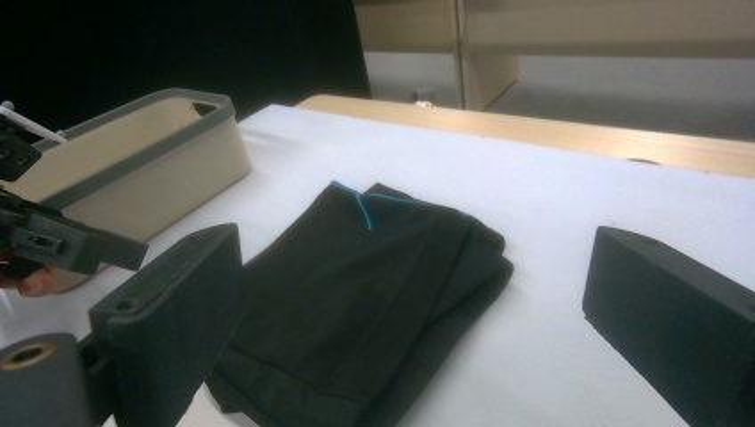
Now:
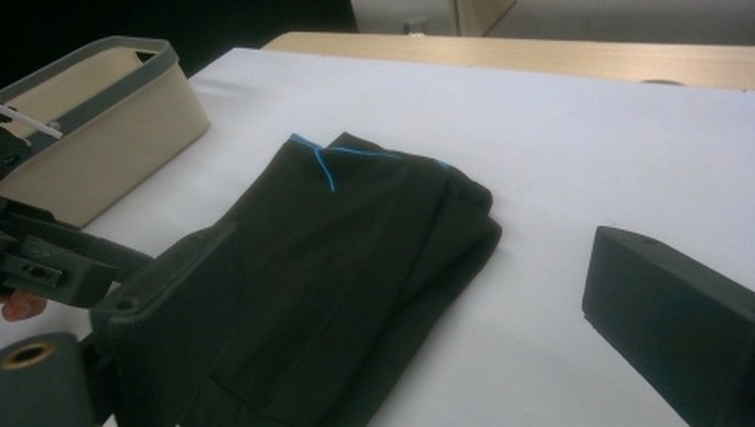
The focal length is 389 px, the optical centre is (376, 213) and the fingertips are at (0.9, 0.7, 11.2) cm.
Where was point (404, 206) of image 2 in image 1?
[434, 243]
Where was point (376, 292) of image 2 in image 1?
[412, 310]
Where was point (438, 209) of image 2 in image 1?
[462, 248]
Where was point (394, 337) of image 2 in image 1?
[426, 346]
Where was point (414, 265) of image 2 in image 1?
[442, 291]
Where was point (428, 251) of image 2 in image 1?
[454, 280]
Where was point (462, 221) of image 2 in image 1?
[481, 258]
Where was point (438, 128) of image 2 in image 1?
[457, 185]
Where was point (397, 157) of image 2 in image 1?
[427, 205]
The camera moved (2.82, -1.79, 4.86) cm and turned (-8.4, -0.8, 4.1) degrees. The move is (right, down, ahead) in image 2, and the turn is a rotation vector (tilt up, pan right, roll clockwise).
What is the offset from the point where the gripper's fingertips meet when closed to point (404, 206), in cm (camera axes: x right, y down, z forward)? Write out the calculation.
Same point in image 1: (434, 243)
Lens distortion: small
With the camera's turn undone = (434, 243) rotated by (8.4, 0.8, -4.1) degrees = (440, 181)
Shift in x = 440 − 404 = 36 px
Pixels from centre = 440 − 376 = 64 px
Depth = (focal length × move right − pixels from centre × move ahead) ÷ shift = (389 × 2.82 − 64 × 4.86) ÷ 36 = (1096.98 − 311.04) ÷ 36 = 785.94 ÷ 36 = 21.8 cm
Right of the camera = (x − centre x) × depth ÷ focal length = (404 − 376) × 21.8 ÷ 389 = 1.6 cm
Down from the camera = (y − centre y) × depth ÷ focal length = (206 − 213) × 21.8 ÷ 389 = -0.4 cm
Offset = (right, down, depth) − fingertips = (1.6, -0.4, 21.8) − (0.9, 0.7, 11.2) = (0.7, -1.1, 10.6) cm
Is that point where the fingertips would close? no
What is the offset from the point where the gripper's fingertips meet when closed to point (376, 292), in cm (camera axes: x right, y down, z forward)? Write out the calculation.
Same point in image 1: (412, 310)
Lens distortion: small
With the camera's turn undone = (412, 310) rotated by (8.4, 0.8, -4.1) degrees = (421, 248)
Shift in x = 421 − 376 = 45 px
Pixels from centre = 421 − 376 = 45 px
Depth = (focal length × move right − pixels from centre × move ahead) ÷ shift = (389 × 2.82 − 45 × 4.86) ÷ 45 = (1096.98 − 218.7) ÷ 45 = 878.28 ÷ 45 = 19.5 cm
Right of the camera = (x − centre x) × depth ÷ focal length = (376 − 376) × 19.5 ÷ 389 = 0.0 cm
Down from the camera = (y − centre y) × depth ÷ focal length = (292 − 213) × 19.5 ÷ 389 = 4.0 cm
Offset = (right, down, depth) − fingertips = (0.0, 4.0, 19.5) − (0.9, 0.7, 11.2) = (-0.9, 3.3, 8.3) cm
Is that point where the fingertips would close? no
